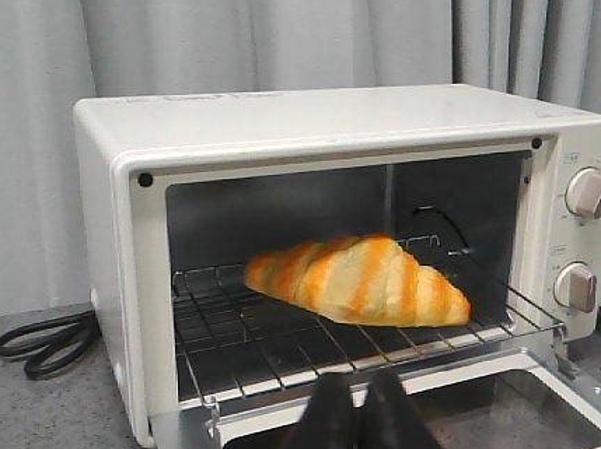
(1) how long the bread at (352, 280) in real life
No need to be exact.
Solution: Approx. 143 millimetres
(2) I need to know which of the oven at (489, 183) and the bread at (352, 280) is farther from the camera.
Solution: The oven
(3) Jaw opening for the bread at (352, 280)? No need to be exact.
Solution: Approx. 59 millimetres
